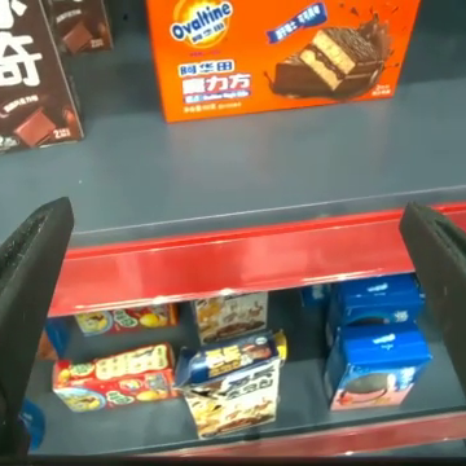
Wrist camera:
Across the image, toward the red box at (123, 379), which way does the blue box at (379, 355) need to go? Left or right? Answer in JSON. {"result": "left"}
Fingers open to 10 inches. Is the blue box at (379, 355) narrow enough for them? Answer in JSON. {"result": true}
